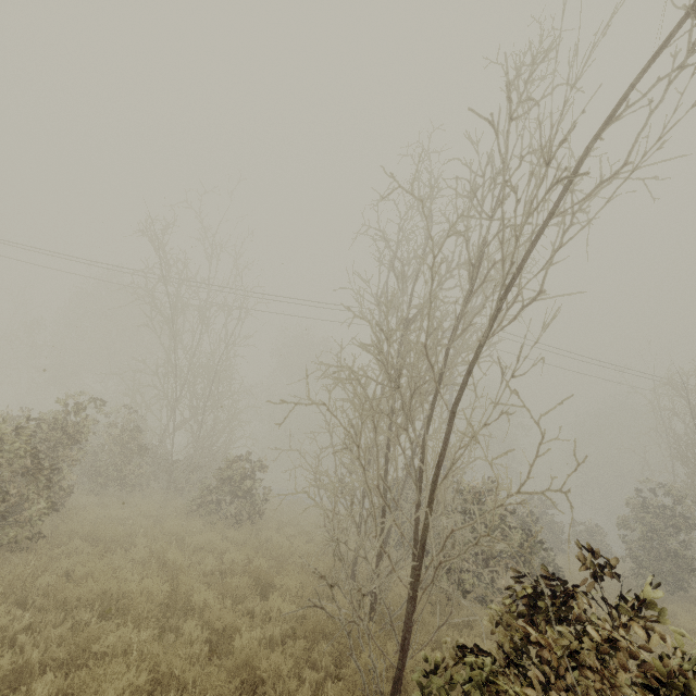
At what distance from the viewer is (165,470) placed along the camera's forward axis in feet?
56.5

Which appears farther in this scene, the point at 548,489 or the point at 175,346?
the point at 175,346

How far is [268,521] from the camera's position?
13.1 meters

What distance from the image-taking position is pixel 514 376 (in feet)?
11.8

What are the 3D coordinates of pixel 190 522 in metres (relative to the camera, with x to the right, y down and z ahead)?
(-5.32, 5.91, 11.79)

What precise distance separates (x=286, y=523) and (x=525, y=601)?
40.5ft

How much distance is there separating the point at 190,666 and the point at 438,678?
3.37 m

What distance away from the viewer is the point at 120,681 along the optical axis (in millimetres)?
3480

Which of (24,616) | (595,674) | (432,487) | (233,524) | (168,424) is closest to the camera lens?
(595,674)

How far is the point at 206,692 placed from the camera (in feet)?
13.9

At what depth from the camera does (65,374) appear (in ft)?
107

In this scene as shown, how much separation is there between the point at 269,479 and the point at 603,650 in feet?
114

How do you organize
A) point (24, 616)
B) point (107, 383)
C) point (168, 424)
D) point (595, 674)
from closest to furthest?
1. point (595, 674)
2. point (24, 616)
3. point (168, 424)
4. point (107, 383)

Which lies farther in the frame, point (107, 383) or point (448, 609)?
point (107, 383)

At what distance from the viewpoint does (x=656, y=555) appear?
13.3 metres

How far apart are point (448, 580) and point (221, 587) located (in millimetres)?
5263

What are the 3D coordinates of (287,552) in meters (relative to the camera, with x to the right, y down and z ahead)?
(-1.72, 5.85, 9.94)

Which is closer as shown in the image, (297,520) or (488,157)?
(488,157)

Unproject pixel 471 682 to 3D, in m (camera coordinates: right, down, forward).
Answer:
(1.03, 2.80, 2.91)

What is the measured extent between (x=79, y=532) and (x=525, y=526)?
14840 mm

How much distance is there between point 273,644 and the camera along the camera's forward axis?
5781 millimetres

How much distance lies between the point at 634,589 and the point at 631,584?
0.60ft

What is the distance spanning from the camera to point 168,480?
706 inches
